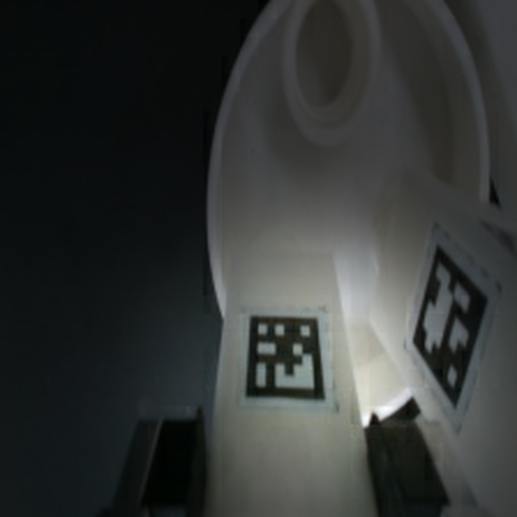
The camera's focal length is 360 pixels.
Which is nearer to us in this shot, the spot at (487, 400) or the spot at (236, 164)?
the spot at (487, 400)
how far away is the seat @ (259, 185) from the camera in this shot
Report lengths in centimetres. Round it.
approximately 16cm
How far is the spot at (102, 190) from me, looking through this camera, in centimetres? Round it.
approximately 17cm
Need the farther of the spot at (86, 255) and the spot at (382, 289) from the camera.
the spot at (86, 255)
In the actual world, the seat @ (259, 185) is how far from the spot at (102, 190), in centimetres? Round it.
approximately 7cm
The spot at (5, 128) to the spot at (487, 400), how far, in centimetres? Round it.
approximately 19cm
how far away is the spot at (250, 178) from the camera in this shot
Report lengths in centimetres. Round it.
approximately 16cm
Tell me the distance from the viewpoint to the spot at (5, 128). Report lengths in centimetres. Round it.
approximately 16cm
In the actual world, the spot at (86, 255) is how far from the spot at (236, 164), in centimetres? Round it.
approximately 8cm
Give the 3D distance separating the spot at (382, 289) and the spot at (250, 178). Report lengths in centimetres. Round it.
approximately 6cm
